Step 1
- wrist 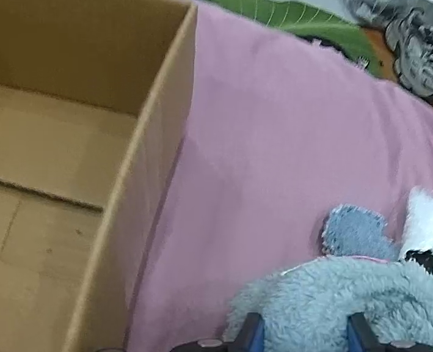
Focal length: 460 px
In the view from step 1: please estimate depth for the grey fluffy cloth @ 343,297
around 14.3 cm
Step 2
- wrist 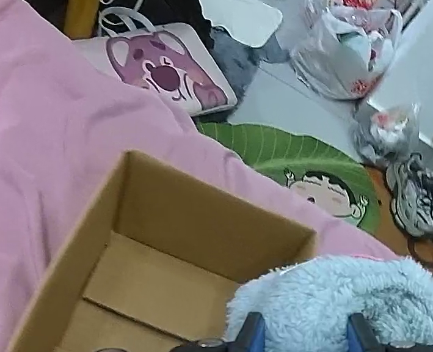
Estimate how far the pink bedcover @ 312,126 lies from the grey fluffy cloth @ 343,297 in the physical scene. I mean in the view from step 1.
around 18.9 cm
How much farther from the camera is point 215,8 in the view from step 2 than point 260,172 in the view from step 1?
118.6 cm
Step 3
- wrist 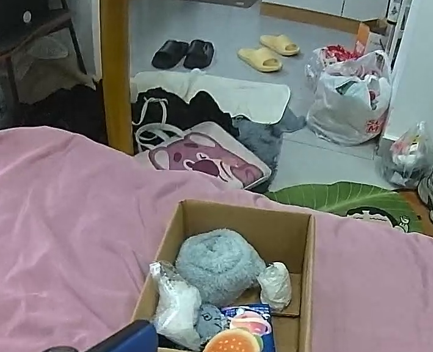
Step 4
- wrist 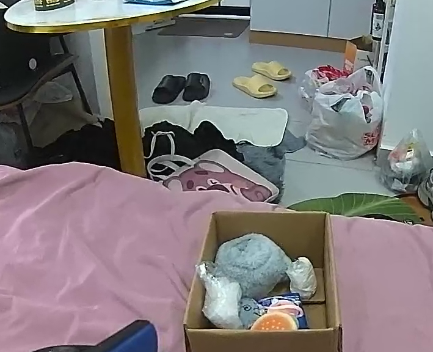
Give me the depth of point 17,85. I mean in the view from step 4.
around 134.2 cm
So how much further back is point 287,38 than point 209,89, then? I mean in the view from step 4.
around 46.3 cm
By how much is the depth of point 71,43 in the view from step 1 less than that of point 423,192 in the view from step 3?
108.6 cm
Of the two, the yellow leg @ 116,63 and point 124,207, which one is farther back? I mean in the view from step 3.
the yellow leg @ 116,63
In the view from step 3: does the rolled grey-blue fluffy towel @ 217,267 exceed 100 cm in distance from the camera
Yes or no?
no
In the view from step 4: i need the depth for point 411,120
around 153.1 cm
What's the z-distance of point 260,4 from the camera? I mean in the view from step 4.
around 263.2 cm
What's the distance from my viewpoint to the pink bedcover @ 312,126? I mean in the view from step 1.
around 31.4 cm
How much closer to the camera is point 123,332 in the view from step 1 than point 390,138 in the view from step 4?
139.5 cm
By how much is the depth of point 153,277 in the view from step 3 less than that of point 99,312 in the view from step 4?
15.0 cm
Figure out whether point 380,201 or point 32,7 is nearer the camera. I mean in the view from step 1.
point 32,7
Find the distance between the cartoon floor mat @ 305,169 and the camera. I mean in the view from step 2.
around 118.0 cm
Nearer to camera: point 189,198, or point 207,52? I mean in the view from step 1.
point 189,198
